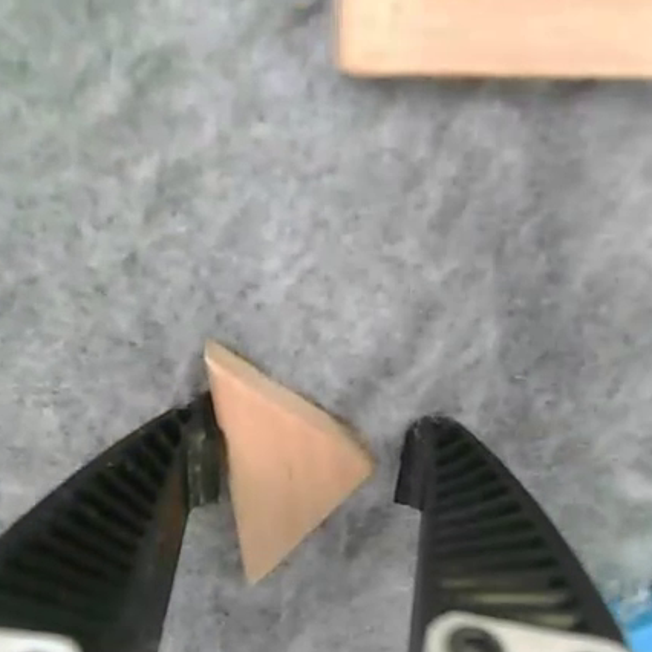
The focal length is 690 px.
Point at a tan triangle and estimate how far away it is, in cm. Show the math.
Position in the image: (279, 469)
Edge pixels: (226, 462), (354, 438)
Span in the image = sqrt((354 - 226)**2 + (462 - 438)**2) = 130 px
Real span ~ 2.1 cm
Depth = focal length * real span / span in the image = 690 * 2.1 / 130 = 11.1 cm
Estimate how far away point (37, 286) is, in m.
0.105
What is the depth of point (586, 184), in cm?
10.0
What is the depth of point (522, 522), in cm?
9.4
